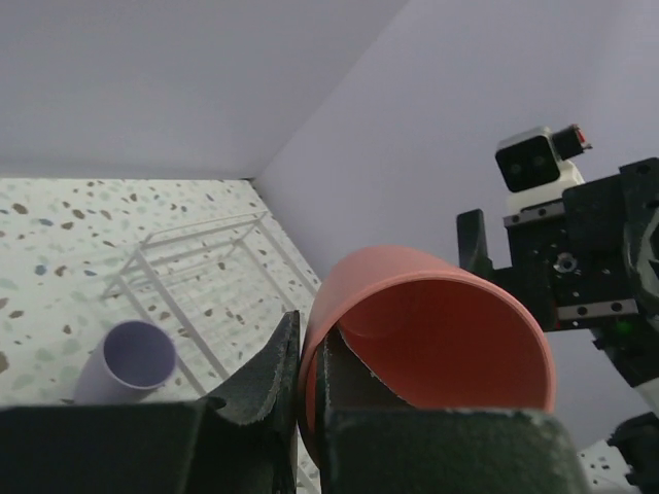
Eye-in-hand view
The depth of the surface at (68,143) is 58.5 centimeters.
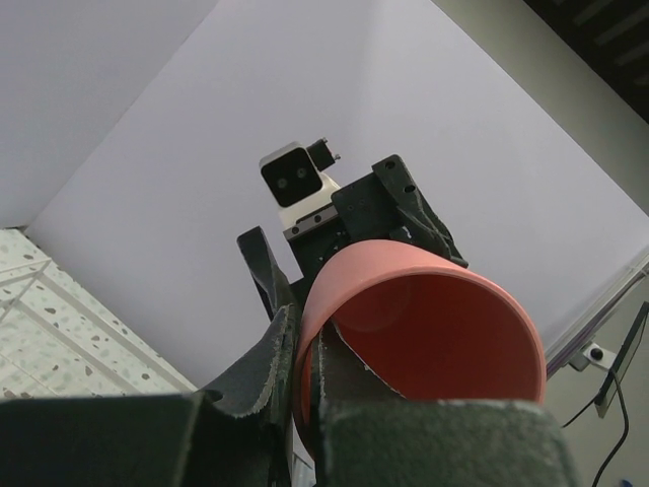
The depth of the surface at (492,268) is 85.9 centimeters.
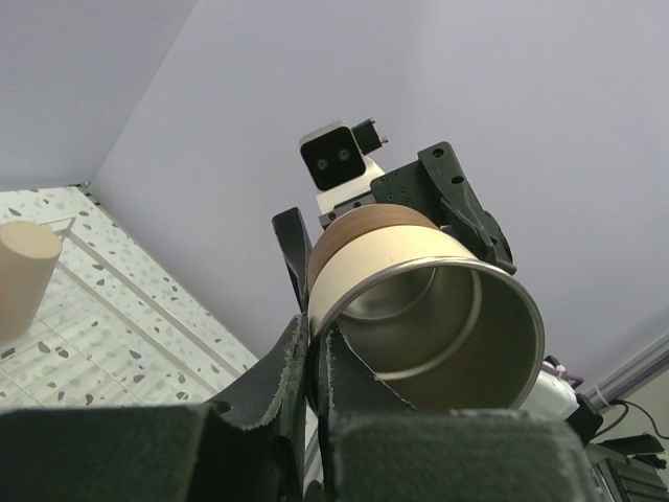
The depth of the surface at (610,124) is 63.6 centimeters.
